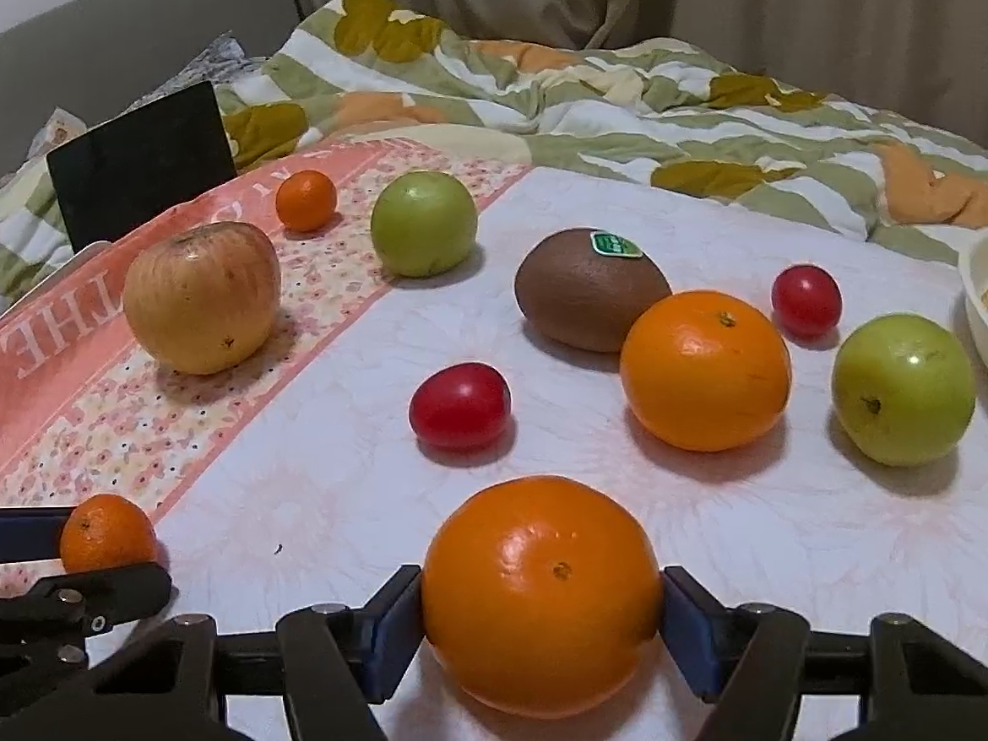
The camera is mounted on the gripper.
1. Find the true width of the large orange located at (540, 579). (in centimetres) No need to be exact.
5 cm
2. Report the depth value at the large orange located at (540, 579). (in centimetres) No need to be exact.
13 cm
